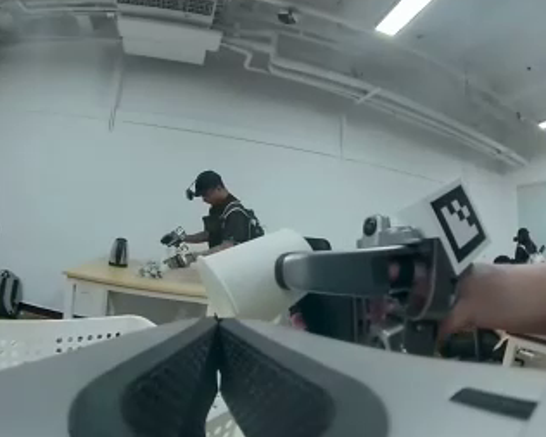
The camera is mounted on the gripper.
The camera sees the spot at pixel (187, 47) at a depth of 7.0 ft.
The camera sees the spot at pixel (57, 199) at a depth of 6.6 ft.
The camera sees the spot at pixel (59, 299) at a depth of 6.6 ft.
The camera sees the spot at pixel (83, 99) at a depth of 6.9 ft.
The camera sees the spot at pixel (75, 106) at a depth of 6.8 ft.
